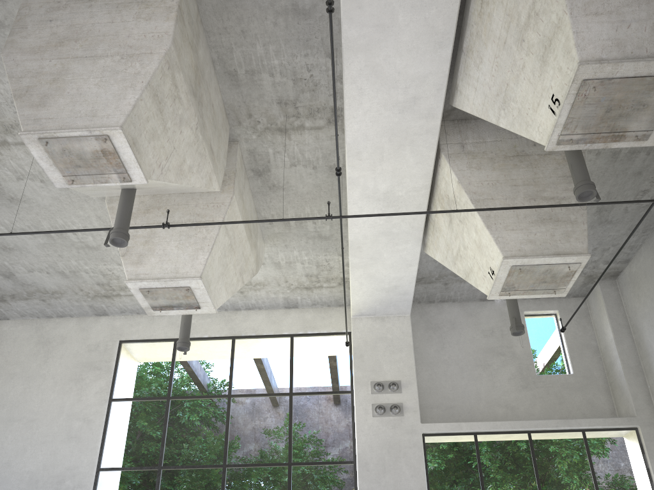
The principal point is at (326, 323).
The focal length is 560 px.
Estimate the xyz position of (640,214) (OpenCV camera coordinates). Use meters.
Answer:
(6.34, -2.21, 11.36)

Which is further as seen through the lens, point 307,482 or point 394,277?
point 307,482

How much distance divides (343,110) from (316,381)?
5620 cm

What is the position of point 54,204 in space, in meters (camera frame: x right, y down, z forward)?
(-5.27, -2.29, 10.85)

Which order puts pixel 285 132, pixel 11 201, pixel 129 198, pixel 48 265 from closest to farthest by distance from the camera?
1. pixel 129 198
2. pixel 285 132
3. pixel 11 201
4. pixel 48 265

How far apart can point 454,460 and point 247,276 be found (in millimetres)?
22807

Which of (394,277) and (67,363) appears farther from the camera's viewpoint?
(67,363)

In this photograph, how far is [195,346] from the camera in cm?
2778

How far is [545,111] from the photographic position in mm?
6032

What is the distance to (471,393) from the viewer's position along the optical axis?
13221 millimetres

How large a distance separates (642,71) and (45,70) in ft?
20.1

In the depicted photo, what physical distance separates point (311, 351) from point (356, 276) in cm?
1794

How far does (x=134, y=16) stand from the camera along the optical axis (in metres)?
6.46

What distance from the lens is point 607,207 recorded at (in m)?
11.1

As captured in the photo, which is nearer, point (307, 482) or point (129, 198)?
point (129, 198)

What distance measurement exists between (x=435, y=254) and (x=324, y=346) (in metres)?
19.5

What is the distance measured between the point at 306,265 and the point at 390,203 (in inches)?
137

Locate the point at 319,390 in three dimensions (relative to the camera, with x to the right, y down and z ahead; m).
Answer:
(-0.44, 4.03, 33.60)

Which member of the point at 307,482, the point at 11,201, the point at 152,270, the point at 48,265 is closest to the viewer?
the point at 152,270

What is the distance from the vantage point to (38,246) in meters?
12.0

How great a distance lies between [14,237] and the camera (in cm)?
1175

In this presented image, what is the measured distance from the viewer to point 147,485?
27.4m

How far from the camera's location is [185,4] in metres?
6.80
